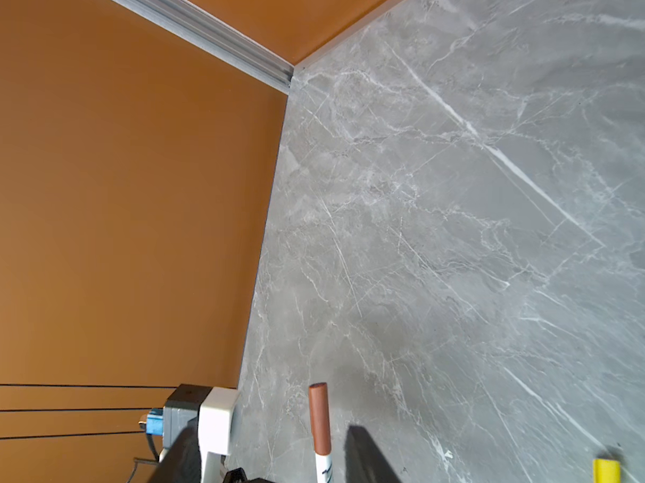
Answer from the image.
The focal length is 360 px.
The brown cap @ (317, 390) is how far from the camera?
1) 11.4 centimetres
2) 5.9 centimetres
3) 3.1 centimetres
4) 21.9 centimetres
4
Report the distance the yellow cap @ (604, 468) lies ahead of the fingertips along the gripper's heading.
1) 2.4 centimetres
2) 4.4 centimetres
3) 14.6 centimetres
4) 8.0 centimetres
4
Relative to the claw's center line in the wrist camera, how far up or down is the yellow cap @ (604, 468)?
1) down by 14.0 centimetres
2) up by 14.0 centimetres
1
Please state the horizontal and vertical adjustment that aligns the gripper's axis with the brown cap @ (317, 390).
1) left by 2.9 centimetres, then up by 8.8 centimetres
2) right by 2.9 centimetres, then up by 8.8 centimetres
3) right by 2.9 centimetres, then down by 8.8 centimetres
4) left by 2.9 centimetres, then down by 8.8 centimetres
3
